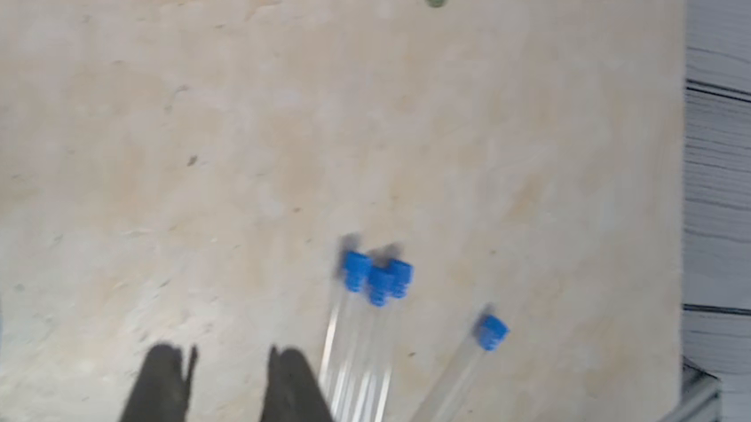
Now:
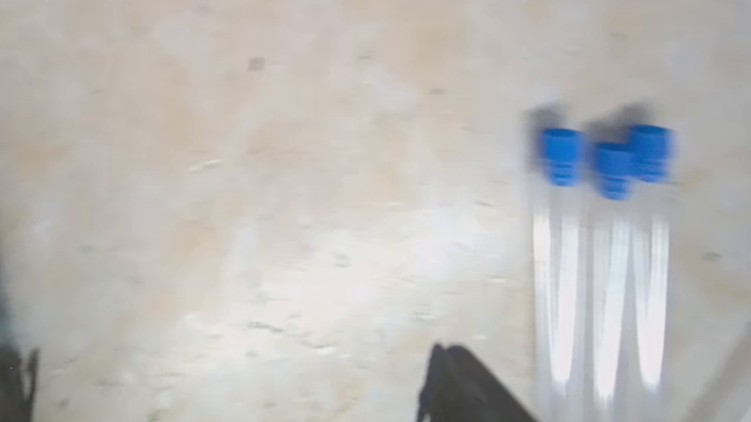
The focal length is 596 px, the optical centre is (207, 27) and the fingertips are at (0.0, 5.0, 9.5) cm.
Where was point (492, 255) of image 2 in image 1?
[301, 336]
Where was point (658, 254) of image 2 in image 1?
[387, 349]
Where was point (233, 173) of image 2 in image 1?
[152, 242]
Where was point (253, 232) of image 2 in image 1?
[154, 295]
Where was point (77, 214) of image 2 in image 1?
[20, 254]
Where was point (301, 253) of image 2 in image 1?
[182, 317]
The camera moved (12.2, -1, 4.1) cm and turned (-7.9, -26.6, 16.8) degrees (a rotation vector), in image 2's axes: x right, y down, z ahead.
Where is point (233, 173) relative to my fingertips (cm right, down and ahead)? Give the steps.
In image 1: (152, 242)
Lens distortion: small
With the camera's turn undone = (152, 242) rotated by (7.9, 26.6, -16.8) degrees = (491, 132)
Parallax in x = 491 − 233 = 258 px
Pixels from centre = 491 − 207 = 284 px
Depth = (focal length × move right − pixels from centre × move ahead) / parallax = (596 × 12.2 − 284 × 4.1) / 258 = (7271.2 − 1164.4) / 258 = 6106.8 / 258 = 23.7 cm
Right of the camera ≈ 1.0 cm
Down from the camera ≈ 5.4 cm
Offset = (right, down, depth) − fingertips = (1.0, 5.4, 23.7) − (0.0, 5.0, 9.5) = (1.0, 0.4, 14.2) cm
If I closed now, would that point be between the fingertips? no
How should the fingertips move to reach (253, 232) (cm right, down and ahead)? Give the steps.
In image 1: (154, 295)
Lens distortion: small
With the camera's turn undone = (154, 295) rotated by (7.9, 26.6, -16.8) degrees = (508, 184)
Parallax in x = 508 − 253 = 255 px
Pixels from centre = 508 − 207 = 301 px
Depth = (focal length × move right − pixels from centre × move ahead) / parallax = (596 × 12.2 − 301 × 4.1) / 255 = (7271.2 − 1234.1) / 255 = 6037.1 / 255 = 23.7 cm
Right of the camera ≈ 1.8 cm
Down from the camera ≈ 7.6 cm
Offset = (right, down, depth) − fingertips = (1.8, 7.6, 23.7) − (0.0, 5.0, 9.5) = (1.8, 2.6, 14.2) cm
If I closed now, would that point be between the fingertips? no
